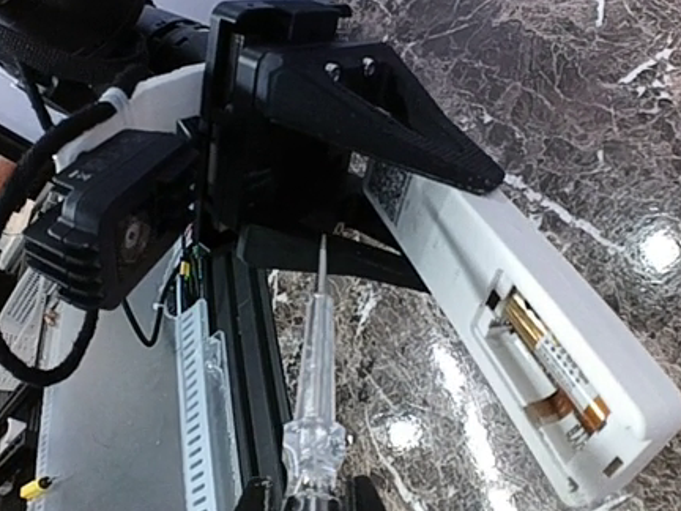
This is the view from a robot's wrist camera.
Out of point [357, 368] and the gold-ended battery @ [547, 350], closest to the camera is the gold-ended battery @ [547, 350].
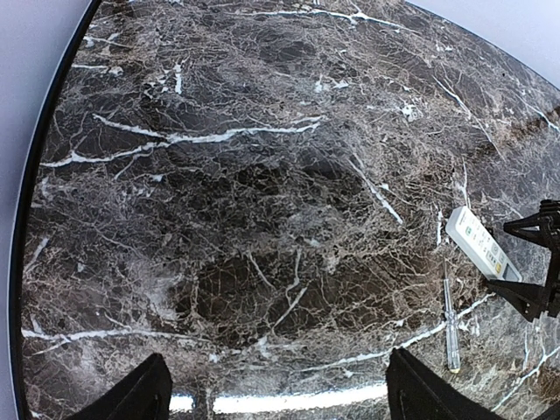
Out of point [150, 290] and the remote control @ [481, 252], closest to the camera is point [150, 290].
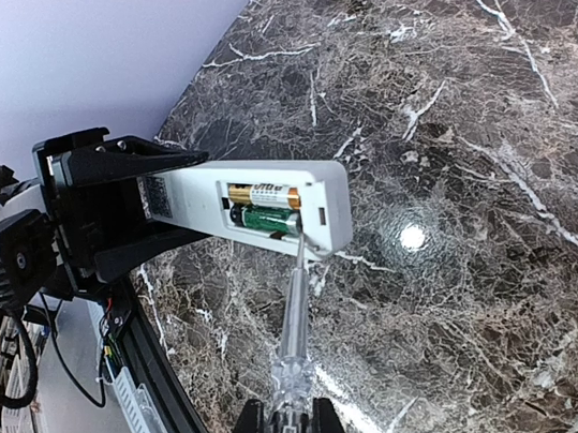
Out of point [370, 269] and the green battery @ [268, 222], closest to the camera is the green battery @ [268, 222].
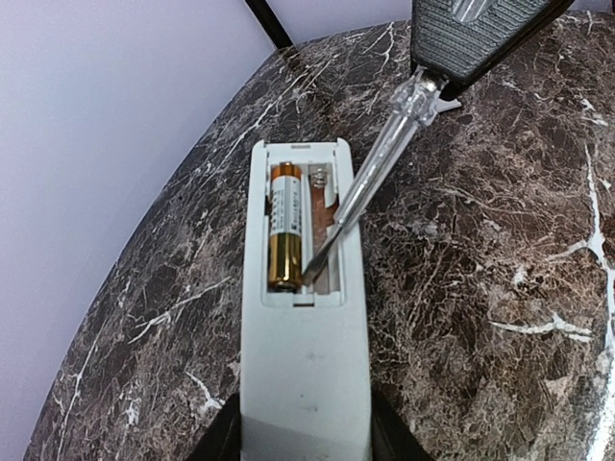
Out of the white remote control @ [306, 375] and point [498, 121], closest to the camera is the white remote control @ [306, 375].
